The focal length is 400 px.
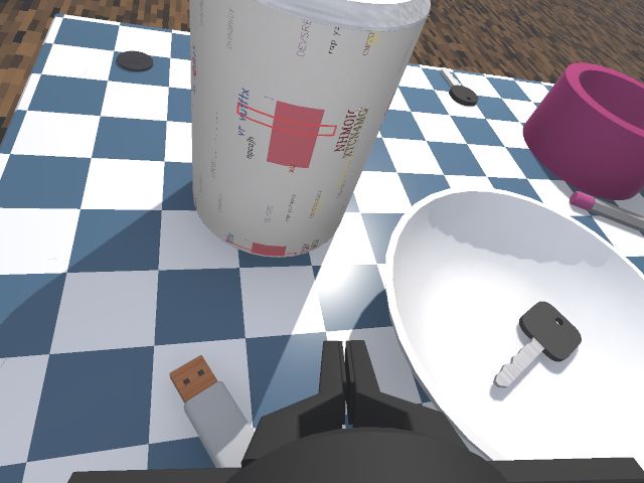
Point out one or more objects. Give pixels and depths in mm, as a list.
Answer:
- can (290, 112): 119 mm
- coin (135, 61): 243 mm
- key (540, 340): 176 mm
- USB stick (212, 413): 128 mm
- bowl (476, 330): 178 mm

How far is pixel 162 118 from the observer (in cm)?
22.1

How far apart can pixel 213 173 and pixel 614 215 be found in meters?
0.26

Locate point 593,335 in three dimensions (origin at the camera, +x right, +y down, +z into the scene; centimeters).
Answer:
(12.6, 4.4, 18.4)

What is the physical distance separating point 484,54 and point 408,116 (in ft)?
7.03

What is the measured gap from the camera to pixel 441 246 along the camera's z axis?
0.19 m

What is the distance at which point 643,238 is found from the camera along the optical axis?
0.26m

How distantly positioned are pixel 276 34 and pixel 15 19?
1703mm

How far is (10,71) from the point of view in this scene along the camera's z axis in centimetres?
115.0

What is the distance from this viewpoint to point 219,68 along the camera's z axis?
0.12 m

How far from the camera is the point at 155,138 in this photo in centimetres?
21.0

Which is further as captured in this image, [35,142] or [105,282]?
[35,142]

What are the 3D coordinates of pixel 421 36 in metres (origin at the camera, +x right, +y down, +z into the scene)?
(0.503, -1.040, 2.018)

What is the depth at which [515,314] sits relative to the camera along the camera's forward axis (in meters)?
0.19

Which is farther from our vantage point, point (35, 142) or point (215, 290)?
point (35, 142)

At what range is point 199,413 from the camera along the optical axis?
0.13 metres

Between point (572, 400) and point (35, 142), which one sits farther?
point (35, 142)

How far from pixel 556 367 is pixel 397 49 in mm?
152
